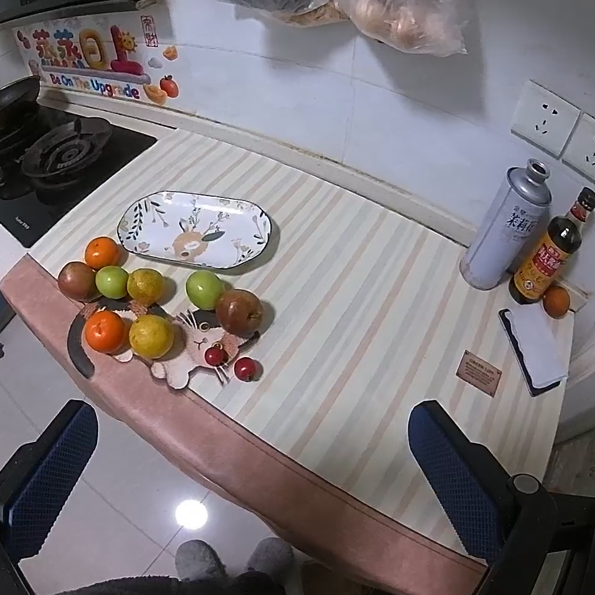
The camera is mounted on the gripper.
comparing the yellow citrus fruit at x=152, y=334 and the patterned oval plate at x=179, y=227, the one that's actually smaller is the yellow citrus fruit.
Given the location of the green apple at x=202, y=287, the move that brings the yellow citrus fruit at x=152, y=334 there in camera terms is 6.3 cm to the right, 6.4 cm up and 4.5 cm forward.
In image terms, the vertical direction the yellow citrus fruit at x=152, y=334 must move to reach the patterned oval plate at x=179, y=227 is up.
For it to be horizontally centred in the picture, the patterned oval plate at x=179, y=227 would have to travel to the right.
